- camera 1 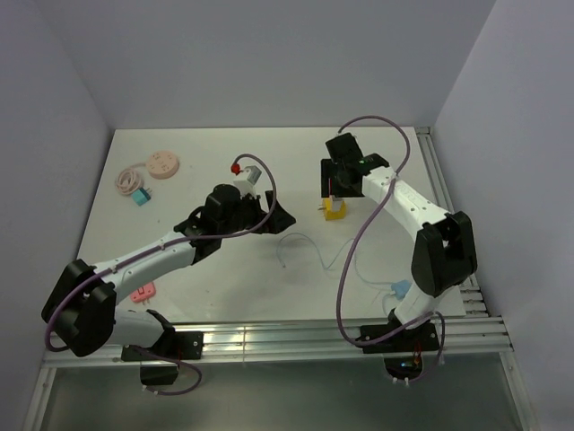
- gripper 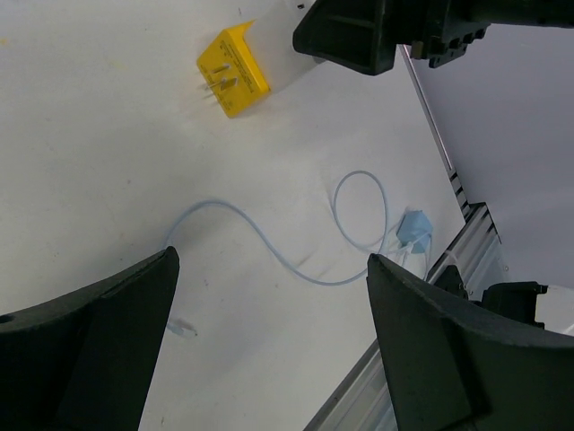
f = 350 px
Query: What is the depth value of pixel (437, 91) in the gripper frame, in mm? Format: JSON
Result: {"result_mm": 621}
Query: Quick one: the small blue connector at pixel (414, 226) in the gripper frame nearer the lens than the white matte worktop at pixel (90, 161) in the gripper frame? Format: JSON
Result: {"result": false}
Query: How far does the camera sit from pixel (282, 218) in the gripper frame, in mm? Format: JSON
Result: {"result_mm": 361}
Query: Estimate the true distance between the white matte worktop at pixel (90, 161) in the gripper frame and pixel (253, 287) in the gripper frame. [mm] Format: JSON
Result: {"result_mm": 172}
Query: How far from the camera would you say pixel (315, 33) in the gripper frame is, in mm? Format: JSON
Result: {"result_mm": 220}
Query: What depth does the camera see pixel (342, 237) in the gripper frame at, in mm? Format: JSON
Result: {"result_mm": 414}
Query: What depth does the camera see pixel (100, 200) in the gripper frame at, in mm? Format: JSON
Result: {"result_mm": 258}
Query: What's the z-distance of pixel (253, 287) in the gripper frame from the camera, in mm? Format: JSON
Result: {"result_mm": 329}
